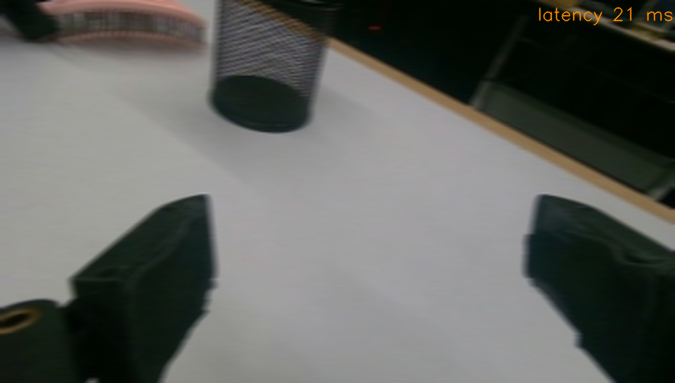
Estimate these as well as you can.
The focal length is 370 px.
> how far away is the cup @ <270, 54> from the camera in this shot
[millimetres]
247
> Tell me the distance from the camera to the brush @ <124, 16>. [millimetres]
320
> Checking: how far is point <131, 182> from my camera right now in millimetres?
208
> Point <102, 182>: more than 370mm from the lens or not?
No
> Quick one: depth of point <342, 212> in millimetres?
238
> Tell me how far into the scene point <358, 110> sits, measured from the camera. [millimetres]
357
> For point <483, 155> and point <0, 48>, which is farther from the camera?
point <483, 155>
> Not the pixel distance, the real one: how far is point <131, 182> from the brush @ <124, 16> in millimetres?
197
